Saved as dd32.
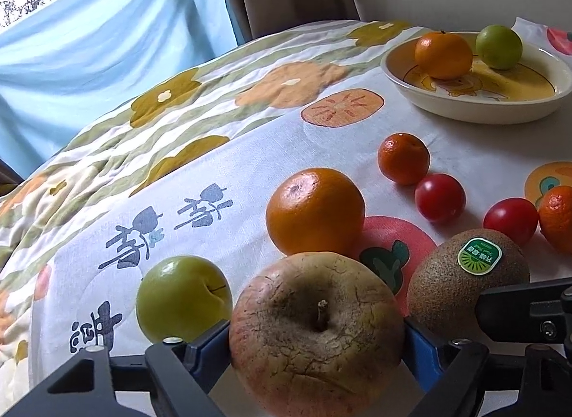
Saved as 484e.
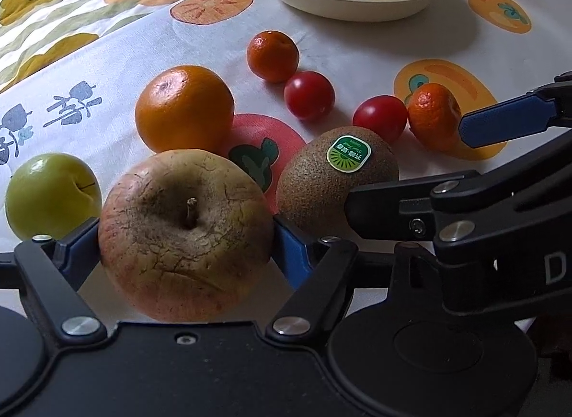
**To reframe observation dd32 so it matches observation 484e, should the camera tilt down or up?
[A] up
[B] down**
B

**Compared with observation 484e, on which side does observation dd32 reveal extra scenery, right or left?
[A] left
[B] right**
A

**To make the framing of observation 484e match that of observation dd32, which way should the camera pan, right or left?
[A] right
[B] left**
B

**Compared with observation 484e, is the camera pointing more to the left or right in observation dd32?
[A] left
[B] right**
A

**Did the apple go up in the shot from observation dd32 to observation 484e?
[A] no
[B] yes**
B

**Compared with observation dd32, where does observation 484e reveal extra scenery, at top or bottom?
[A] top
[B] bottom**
B

